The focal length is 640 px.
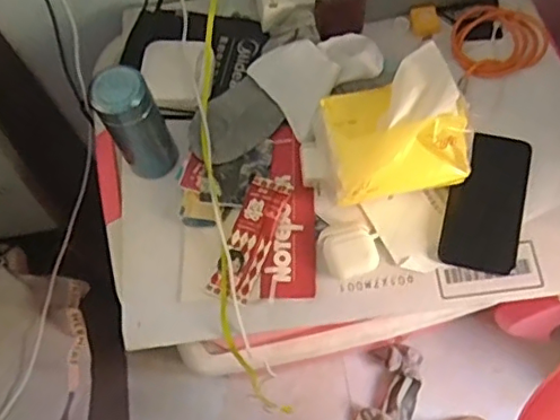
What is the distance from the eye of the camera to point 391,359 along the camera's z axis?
1.177 metres

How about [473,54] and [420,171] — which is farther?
[473,54]

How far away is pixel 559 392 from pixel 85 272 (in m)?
0.738

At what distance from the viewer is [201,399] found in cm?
115.0

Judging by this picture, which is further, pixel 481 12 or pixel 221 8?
pixel 221 8

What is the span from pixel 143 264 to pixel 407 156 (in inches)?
11.50

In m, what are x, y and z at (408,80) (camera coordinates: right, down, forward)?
(0.120, -0.121, 0.599)

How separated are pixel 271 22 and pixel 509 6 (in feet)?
0.935

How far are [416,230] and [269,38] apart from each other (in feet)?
0.904

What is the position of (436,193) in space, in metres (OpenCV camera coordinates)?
(0.164, -0.017, 0.673)

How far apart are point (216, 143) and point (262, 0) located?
0.580 feet

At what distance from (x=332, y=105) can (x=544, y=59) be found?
273mm

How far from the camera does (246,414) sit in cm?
114.0

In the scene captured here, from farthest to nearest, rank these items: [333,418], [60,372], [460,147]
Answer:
1. [333,418]
2. [60,372]
3. [460,147]

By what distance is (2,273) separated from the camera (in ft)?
2.853

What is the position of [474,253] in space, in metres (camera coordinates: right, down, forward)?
(0.220, 0.049, 0.724)

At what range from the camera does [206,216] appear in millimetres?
676

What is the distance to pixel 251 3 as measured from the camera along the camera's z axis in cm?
79.6

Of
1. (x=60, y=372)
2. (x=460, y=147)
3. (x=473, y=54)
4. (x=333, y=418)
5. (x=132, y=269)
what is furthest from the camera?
(x=333, y=418)

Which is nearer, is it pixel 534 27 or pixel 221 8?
pixel 534 27

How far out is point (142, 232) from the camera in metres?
0.689

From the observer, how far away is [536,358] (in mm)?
1169

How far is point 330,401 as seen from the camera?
1.182m
